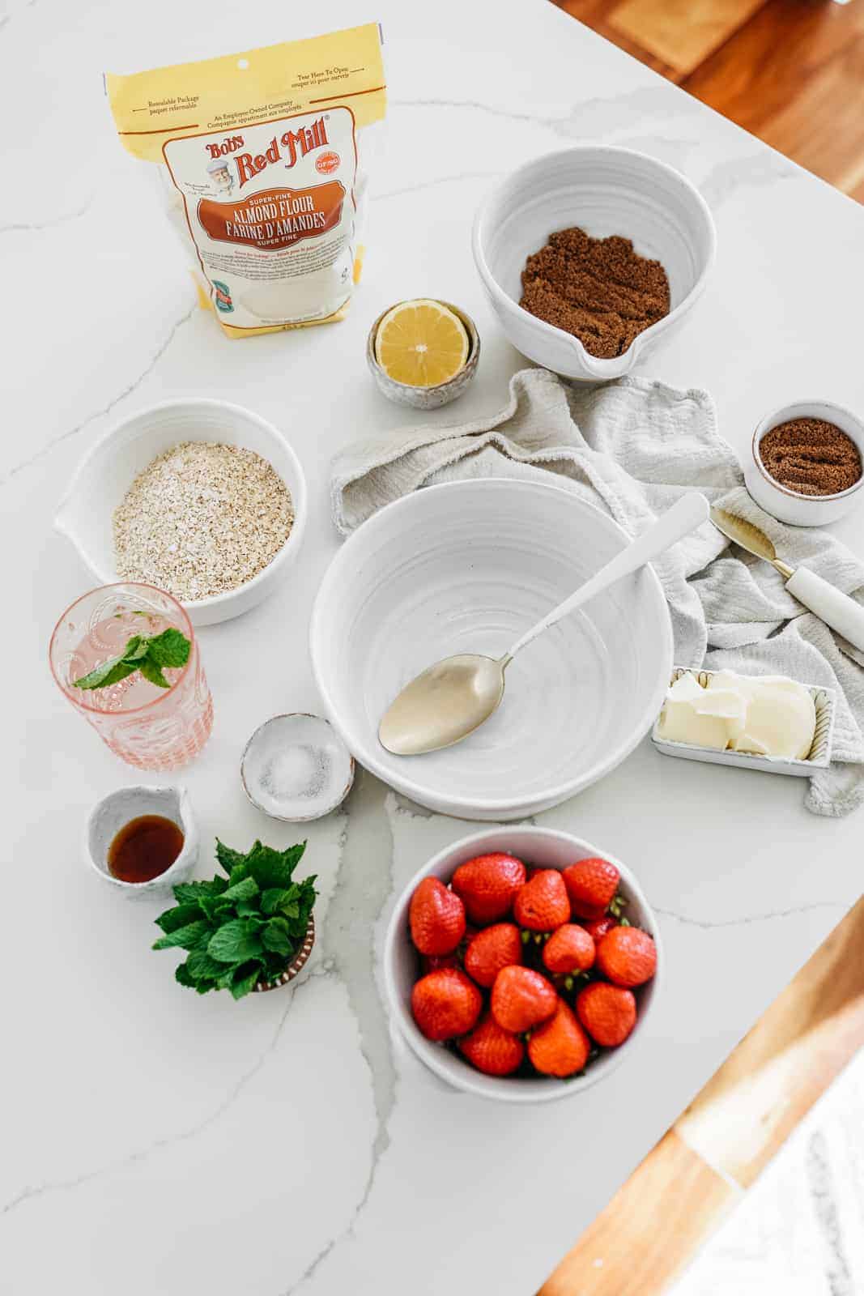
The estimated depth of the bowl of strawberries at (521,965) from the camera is 0.793 metres.
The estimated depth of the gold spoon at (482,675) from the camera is 0.905 metres.
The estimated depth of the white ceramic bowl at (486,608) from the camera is 0.953 metres.
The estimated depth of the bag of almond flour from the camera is 0.946 metres.
